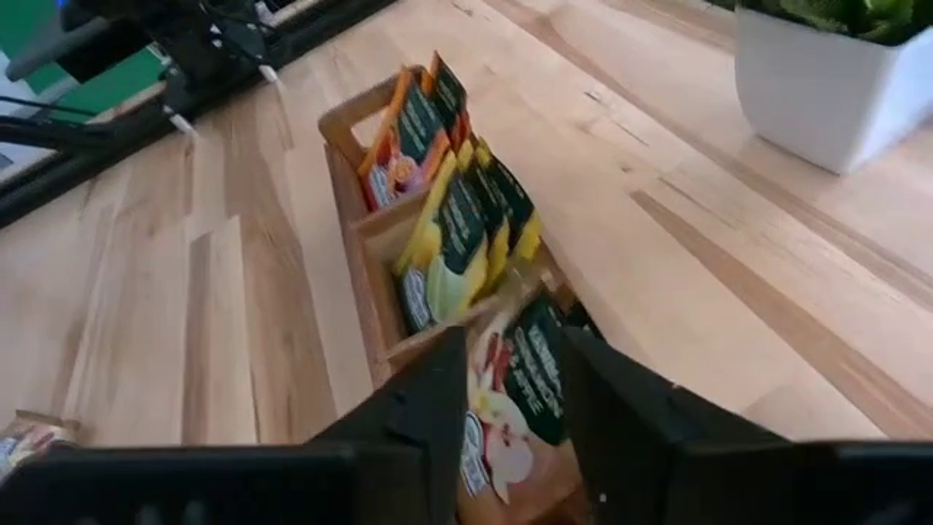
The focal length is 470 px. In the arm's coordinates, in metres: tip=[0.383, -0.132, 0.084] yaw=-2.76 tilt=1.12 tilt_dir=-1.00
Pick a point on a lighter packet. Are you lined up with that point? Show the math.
Lighter packet: pixel (513, 393)
Spot straight below the gripper: (594, 466)
Error right in the image ≈ -0.014 m
Error up in the image ≈ 0.008 m
Image right, in the arm's axes = (cos(yaw), sin(yaw)) = (cos(-2.76), sin(-2.76)) = (-0.928, -0.372)
Image up, in the arm's axes = (-sin(yaw), cos(yaw)) = (0.372, -0.928)
Move = error right * image right + error up * image up = -0.014 * (-0.928, -0.372) + 0.008 * (0.372, -0.928) = (0.016, -0.002) m
Target = tip + move = (0.383, -0.132) + (0.016, -0.002) = (0.399, -0.134) m
Distance to move = sqrt(0.016^2 + (-0.002)^2) = 0.016 m
Lined up (within 0.02 m)? 0.016 < 0.02, so yes
